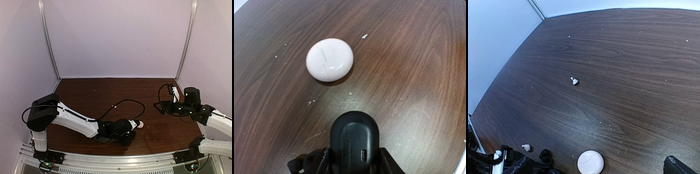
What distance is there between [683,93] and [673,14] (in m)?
0.292

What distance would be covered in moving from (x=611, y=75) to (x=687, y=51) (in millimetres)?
196

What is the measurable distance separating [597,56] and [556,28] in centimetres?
35.0

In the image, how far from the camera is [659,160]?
0.700 ft

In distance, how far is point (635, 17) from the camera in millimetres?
461

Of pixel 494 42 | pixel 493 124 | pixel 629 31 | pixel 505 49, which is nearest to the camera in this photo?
pixel 629 31

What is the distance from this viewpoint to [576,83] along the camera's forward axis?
1.324 ft

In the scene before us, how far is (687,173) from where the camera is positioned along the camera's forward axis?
61 millimetres

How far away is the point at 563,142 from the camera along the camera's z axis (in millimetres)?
322

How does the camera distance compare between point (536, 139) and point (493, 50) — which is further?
point (493, 50)

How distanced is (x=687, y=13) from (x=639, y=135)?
0.400m

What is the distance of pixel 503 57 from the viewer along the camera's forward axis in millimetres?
774

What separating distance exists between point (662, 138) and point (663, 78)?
0.425 ft

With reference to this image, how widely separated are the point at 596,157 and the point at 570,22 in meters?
0.578

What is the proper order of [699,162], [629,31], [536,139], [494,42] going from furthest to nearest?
[494,42] → [629,31] → [536,139] → [699,162]

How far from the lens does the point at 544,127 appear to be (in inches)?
14.58

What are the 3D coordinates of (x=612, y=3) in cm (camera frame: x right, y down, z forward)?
(11.2, -34.5, 56.6)

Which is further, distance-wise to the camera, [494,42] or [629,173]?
[494,42]

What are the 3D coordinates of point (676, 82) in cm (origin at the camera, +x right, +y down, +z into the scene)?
(18.7, -0.9, 27.4)

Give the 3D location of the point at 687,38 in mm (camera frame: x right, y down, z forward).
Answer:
(260, -123, 317)

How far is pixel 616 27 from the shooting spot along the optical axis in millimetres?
469

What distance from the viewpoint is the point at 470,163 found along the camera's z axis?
206 millimetres

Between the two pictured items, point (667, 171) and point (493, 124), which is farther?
point (493, 124)
